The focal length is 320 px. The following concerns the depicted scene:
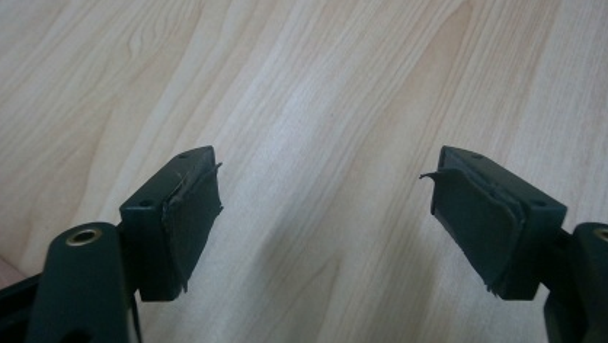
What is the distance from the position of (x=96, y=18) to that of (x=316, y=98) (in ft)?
0.510

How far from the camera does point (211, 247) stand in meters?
0.123

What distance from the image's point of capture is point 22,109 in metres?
0.169

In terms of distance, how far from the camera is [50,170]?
15.0 cm

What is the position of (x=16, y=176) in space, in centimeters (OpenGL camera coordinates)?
(-13.9, -0.2, -15.1)

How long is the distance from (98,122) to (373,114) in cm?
13.6

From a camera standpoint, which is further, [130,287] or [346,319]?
[346,319]

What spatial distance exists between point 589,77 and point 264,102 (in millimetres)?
140

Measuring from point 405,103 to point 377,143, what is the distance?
0.076ft

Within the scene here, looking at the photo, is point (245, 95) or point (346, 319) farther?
point (245, 95)

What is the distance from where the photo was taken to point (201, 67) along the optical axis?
0.164 meters

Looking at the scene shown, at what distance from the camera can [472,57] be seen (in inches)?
5.65

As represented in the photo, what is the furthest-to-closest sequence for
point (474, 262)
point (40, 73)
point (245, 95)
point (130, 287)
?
point (40, 73) > point (245, 95) > point (474, 262) > point (130, 287)

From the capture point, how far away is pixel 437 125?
13.2cm

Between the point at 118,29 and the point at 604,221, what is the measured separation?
250 mm

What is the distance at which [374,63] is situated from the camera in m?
0.150

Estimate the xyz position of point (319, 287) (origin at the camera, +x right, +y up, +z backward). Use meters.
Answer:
(0.005, -0.041, -0.112)

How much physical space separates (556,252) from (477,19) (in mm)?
129

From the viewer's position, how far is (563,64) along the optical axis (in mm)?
136

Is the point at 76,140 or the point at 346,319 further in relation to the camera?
the point at 76,140

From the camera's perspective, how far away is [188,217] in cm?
8.1

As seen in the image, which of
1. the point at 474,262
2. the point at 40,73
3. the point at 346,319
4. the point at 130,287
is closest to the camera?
the point at 130,287

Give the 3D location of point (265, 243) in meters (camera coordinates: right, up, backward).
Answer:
(-0.015, -0.028, -0.121)
